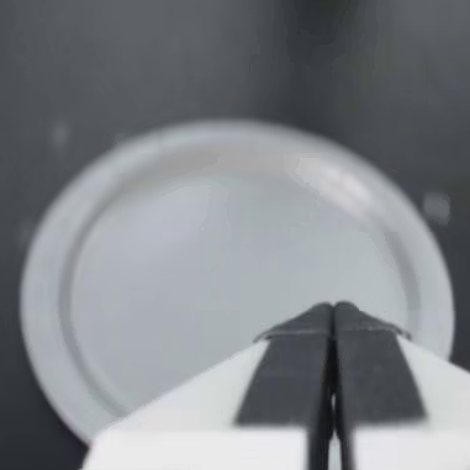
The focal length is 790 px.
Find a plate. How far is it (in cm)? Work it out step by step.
Pixel: (202, 232)
Edges: (21, 309), (418, 216)
Size in the image = √((418 − 21)² + (309 − 216)²) = 408 px
Physical size ≈ 25.9 cm
Distance = focal length × physical size / size in the image = 790 × 25.9 / 408 = 50.1 cm
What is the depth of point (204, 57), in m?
0.586
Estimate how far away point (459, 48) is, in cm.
64.5
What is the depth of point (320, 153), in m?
0.548
